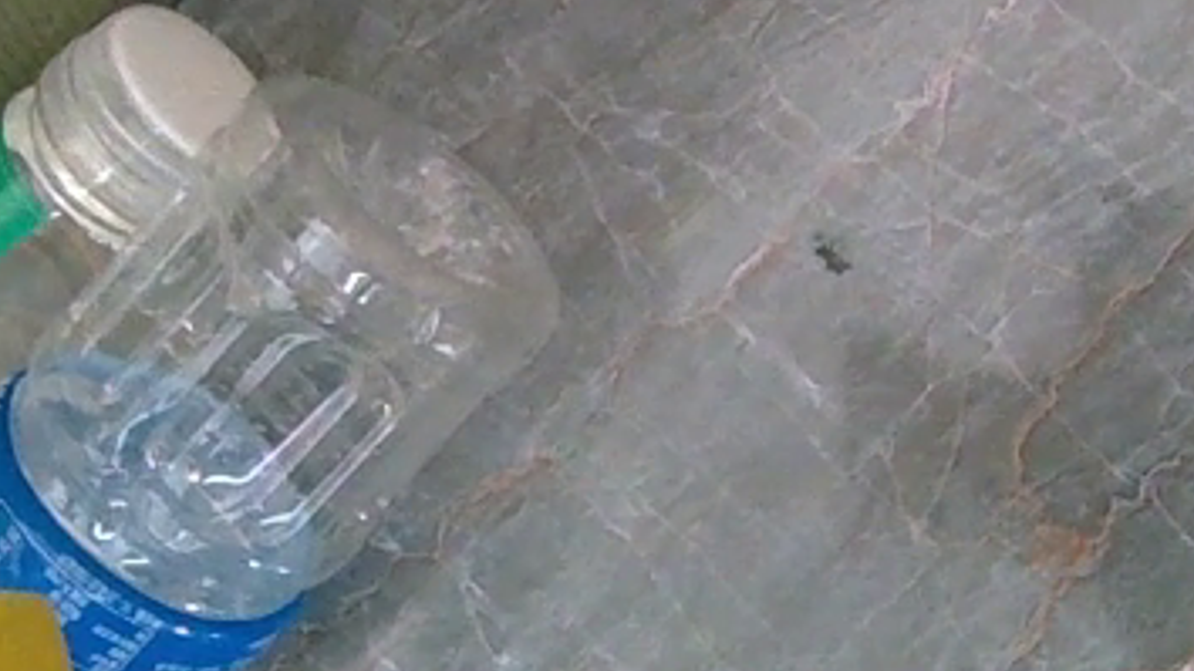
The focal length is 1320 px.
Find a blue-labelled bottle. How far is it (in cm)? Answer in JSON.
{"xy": [204, 443], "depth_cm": 20.3}
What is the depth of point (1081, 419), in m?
0.218
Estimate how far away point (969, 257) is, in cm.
22.5
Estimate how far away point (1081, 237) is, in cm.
22.0
